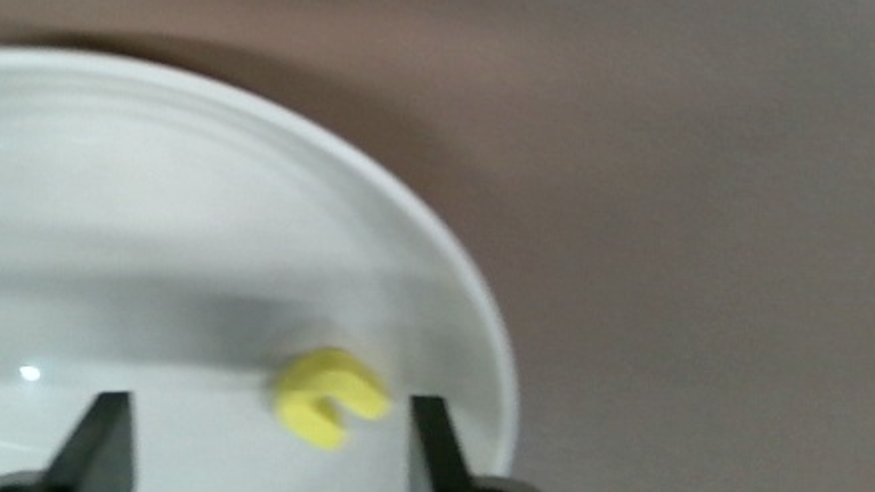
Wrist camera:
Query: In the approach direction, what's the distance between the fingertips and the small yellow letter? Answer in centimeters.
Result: Around 3.2 centimeters
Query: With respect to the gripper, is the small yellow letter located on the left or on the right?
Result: Right
